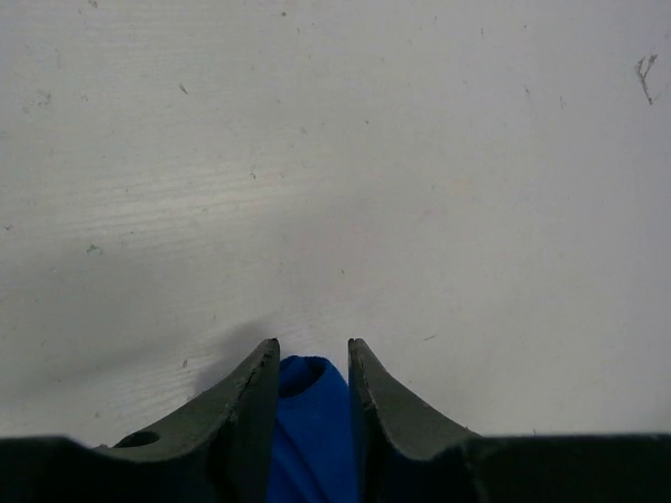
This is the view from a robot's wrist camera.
How far left/right must the TCP travel to sit in line with the blue towel at column 313, row 497? (Unit: centimetres) -> 0.6 left
What's the camera's distance to the blue towel at column 313, row 497? (Unit: centimetres) Digits only. -> 24.3
